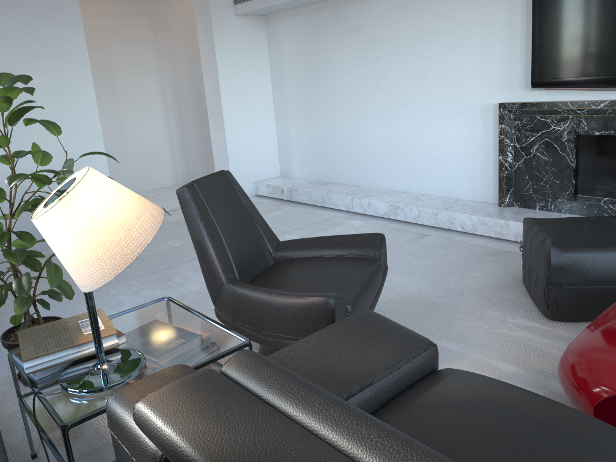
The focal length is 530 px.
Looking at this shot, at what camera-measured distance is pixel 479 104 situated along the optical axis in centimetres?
402

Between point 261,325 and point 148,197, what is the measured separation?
4612mm

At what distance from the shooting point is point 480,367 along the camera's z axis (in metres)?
2.16

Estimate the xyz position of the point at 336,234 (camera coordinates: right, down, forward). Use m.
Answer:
(0.22, 0.19, 4.17)

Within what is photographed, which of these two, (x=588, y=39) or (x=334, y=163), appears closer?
(x=588, y=39)

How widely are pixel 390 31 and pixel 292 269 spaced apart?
2798 millimetres

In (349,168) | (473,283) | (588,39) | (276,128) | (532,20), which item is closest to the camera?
(473,283)

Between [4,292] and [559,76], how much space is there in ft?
11.0

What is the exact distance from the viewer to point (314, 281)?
2.27 meters

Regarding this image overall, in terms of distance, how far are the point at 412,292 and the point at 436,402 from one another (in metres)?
1.59

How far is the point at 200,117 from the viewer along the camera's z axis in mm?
7108

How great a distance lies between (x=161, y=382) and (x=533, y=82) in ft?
10.5

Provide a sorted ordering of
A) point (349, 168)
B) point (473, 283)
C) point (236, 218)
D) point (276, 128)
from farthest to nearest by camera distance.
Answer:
1. point (276, 128)
2. point (349, 168)
3. point (473, 283)
4. point (236, 218)

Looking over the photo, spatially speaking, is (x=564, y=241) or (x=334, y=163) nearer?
(x=564, y=241)

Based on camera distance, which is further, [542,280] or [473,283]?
[473,283]

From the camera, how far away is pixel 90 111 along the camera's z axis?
4.62 m

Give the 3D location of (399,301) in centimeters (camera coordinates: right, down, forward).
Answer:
(49, 49, 286)

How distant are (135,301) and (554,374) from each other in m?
2.28

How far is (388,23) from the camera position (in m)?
4.48

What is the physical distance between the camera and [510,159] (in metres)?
3.87

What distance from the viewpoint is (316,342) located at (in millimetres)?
1611

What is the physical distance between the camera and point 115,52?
247 inches

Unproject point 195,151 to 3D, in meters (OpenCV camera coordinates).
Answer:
(-1.51, -0.78, 7.12)
